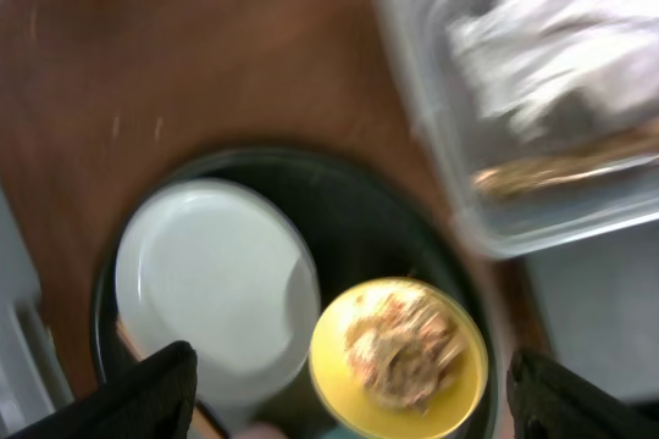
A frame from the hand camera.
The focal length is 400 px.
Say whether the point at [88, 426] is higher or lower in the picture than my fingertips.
lower
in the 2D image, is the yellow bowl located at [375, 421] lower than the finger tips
yes
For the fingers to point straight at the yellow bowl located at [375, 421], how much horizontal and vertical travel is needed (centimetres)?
right: 1.9 centimetres / down: 20.0 centimetres
